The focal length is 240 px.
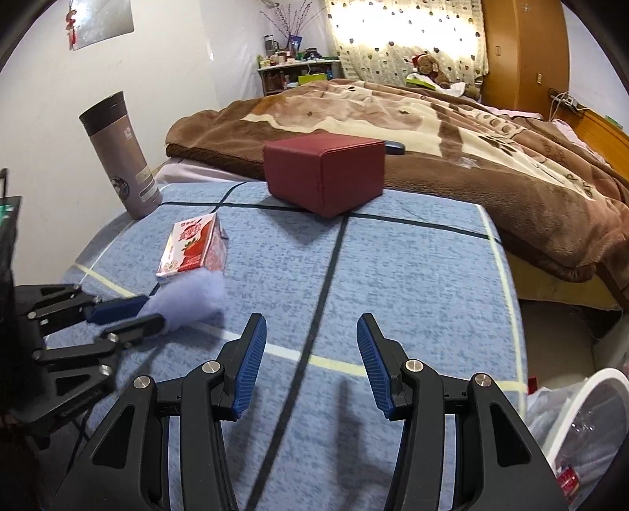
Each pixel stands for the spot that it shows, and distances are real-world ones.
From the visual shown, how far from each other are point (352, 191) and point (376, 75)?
2.36 meters

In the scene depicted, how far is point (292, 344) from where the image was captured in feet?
0.52

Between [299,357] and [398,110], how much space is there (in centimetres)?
83.6

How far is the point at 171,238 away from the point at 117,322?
0.10 meters

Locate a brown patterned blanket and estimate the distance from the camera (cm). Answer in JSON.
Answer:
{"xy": [452, 129], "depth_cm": 56.3}

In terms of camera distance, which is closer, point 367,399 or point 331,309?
point 367,399

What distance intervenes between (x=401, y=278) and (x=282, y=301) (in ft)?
0.31

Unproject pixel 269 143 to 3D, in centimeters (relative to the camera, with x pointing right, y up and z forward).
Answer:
(-4.3, 12.9, 24.2)

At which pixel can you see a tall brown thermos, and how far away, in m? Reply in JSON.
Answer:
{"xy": [119, 157], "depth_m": 0.236}

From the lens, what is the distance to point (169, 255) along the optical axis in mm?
187

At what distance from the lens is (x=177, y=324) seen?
0.16m

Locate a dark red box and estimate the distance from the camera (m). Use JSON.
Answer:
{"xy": [324, 172], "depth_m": 0.199}

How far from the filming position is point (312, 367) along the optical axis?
0.473 feet

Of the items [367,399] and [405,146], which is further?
[405,146]

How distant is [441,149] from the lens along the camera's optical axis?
1.607 ft

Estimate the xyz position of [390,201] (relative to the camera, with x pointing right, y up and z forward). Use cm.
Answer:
(9.0, 6.6, 25.4)

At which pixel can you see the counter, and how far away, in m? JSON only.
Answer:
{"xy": [413, 275], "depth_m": 0.183}

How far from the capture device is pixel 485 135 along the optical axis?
0.55 metres

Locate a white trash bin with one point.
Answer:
(581, 397)

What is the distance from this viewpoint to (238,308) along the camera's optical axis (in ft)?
0.60

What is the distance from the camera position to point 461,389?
6.5cm

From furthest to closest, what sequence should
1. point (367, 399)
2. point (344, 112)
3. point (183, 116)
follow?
point (183, 116) → point (344, 112) → point (367, 399)
